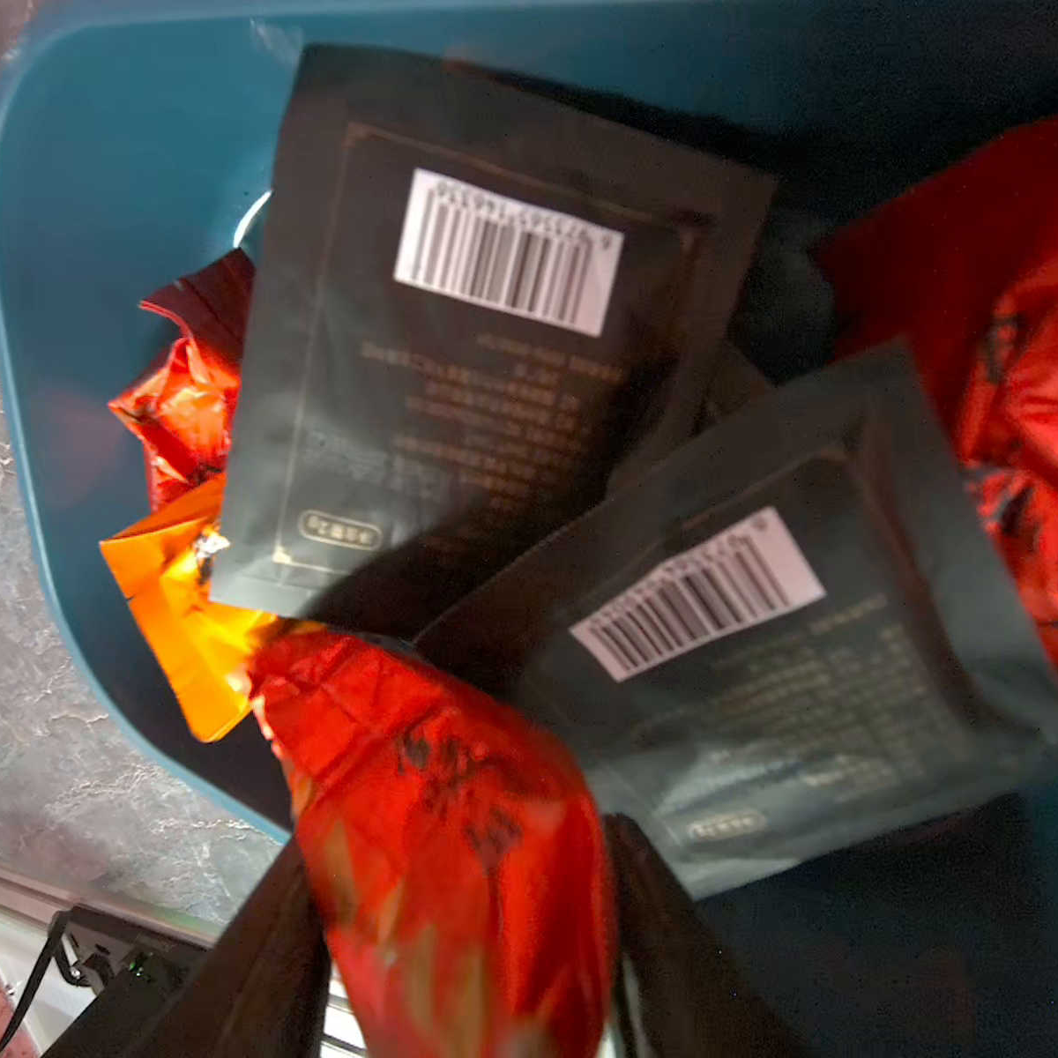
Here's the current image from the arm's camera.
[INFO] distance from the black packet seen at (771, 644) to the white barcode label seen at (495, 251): 8 centimetres
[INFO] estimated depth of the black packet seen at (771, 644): 10 centimetres
